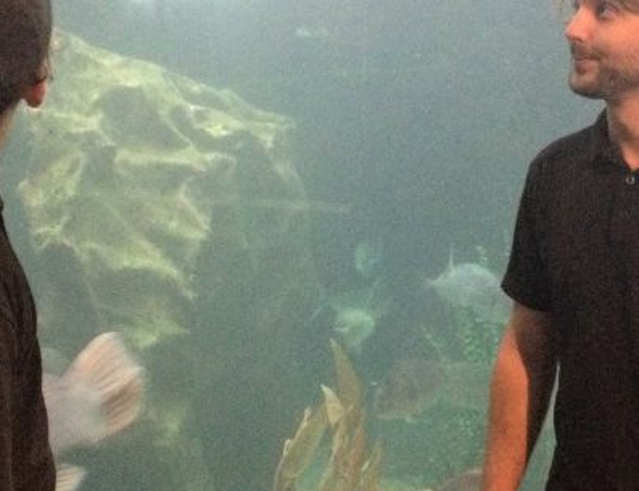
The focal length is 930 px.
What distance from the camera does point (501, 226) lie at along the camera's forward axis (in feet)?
58.7

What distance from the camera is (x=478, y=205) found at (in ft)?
86.8

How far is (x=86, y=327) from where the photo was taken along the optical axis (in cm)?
631

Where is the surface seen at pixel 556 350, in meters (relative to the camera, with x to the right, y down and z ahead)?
(0.55, 0.24, 2.27)

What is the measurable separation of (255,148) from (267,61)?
15338 millimetres

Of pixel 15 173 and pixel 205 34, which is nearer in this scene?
pixel 15 173

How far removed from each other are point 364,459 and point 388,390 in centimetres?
176

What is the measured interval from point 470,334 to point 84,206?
4191 mm

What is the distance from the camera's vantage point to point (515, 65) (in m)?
28.9

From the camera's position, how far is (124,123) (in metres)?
6.81

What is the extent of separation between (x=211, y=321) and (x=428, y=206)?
1981 cm

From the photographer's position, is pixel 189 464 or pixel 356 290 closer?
pixel 189 464

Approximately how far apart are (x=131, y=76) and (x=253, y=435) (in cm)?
370

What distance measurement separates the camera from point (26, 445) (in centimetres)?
125

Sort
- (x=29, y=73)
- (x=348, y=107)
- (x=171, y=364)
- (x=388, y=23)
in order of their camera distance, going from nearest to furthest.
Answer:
(x=29, y=73)
(x=171, y=364)
(x=348, y=107)
(x=388, y=23)

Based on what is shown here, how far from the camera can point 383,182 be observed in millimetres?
27646

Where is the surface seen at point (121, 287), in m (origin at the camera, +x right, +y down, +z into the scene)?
(-1.38, 0.29, 6.40)

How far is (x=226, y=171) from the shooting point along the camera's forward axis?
7.36 m

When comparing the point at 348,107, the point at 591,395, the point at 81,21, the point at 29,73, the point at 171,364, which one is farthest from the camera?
the point at 348,107

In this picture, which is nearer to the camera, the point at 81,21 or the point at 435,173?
the point at 81,21

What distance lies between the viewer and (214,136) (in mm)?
7395

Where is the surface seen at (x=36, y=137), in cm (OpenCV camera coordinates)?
(-208, -79, 664)

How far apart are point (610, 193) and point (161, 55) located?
17151 millimetres
